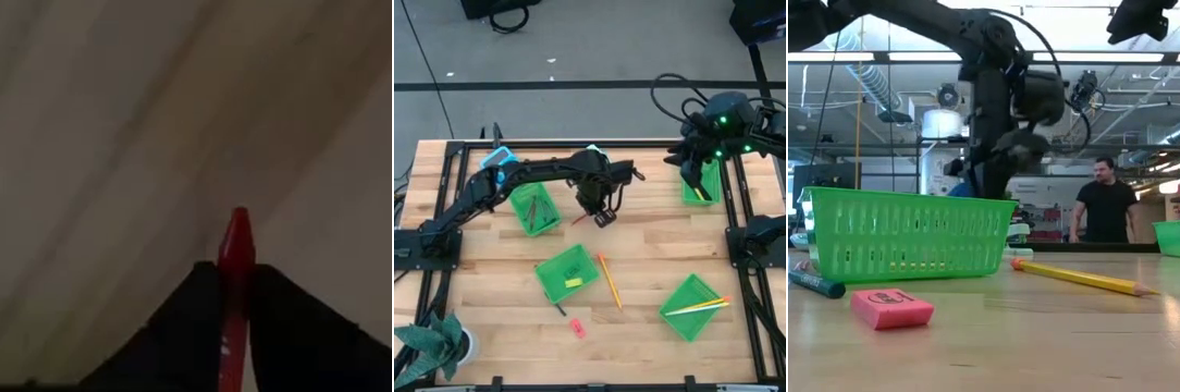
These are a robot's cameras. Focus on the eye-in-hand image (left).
how far away is the surface at (309, 149) from the surface at (352, 266)
Answer: ~43 millimeters
The surface at (352, 266) — depth?
Answer: It's roughly 163 millimeters from the lens.
How far off is the surface at (244, 55) from whoever took this picture?
Answer: About 137 millimeters from the camera.
Which would the camera see as farther away: the surface at (352, 78) or the surface at (163, 319)?
Answer: Farther: the surface at (352, 78)
Please tell me the depth of the surface at (309, 149) as seen from the camera.
Answer: Close to 148 millimeters.
Where along the depth axis is the surface at (19, 66), counting from the camera?
Answer: I'd say 134 millimeters.
dist the surface at (244, 55) to the surface at (352, 78)?
Answer: About 31 millimeters apart.
